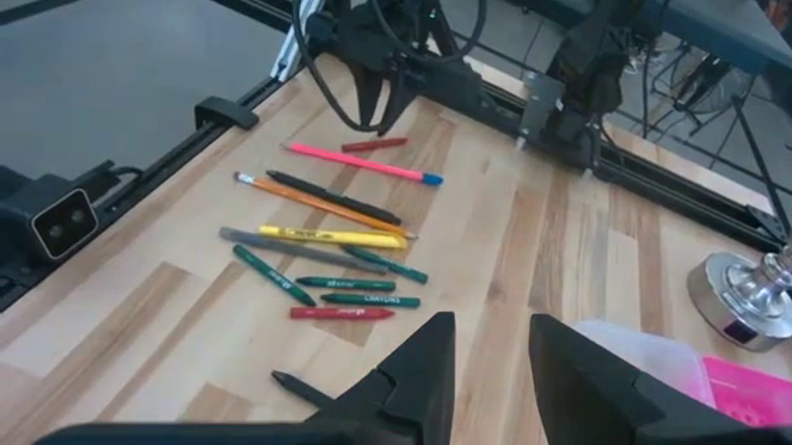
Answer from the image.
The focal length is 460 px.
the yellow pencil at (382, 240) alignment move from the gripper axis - 0.078 metres to the left, 0.091 metres down.
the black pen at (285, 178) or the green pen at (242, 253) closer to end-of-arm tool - The green pen.
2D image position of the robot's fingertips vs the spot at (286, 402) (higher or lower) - Higher.
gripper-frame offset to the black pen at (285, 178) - 0.178 metres to the left, 0.037 metres down, 0.358 metres forward.
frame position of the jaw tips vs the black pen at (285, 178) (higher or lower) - Lower.
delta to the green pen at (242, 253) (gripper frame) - 0.191 metres to the left, 0.083 metres down, 0.269 metres forward.
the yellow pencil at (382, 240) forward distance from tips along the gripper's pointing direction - 0.324 metres.
